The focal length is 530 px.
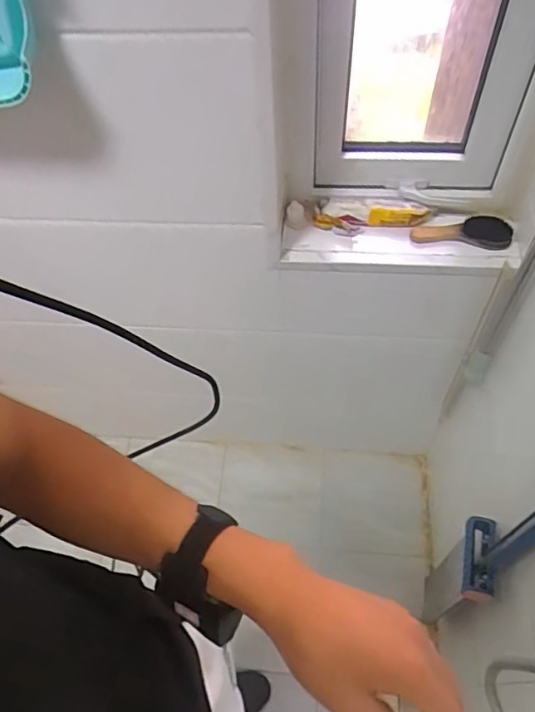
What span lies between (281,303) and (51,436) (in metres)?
0.681

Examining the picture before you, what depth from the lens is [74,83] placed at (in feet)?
2.103

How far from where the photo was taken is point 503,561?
34.39 inches

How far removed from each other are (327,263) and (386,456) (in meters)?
0.829

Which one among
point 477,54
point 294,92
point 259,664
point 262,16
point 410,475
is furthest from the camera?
point 410,475

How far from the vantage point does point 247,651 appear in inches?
53.18

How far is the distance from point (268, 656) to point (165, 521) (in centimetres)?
113.9

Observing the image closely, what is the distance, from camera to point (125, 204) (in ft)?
2.770

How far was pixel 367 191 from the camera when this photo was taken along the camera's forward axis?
929 mm

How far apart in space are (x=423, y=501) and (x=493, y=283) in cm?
81.9

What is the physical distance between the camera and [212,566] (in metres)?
0.371

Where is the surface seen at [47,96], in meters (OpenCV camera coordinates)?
(-0.277, -0.328, 0.672)

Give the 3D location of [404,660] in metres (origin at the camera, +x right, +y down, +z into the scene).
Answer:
(0.084, 0.188, 0.328)

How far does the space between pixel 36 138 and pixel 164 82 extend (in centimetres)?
20.8

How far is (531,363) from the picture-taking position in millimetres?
941

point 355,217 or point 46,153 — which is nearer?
point 46,153

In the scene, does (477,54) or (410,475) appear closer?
(477,54)

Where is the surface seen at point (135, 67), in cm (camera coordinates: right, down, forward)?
(-16.0, -35.2, 64.9)

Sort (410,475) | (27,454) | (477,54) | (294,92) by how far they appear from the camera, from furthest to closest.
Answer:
(410,475) → (294,92) → (477,54) → (27,454)

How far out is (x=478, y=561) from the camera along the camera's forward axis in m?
0.943

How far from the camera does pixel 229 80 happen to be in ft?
2.143

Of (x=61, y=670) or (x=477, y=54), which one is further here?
(x=477, y=54)

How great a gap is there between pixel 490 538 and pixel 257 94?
2.644 feet
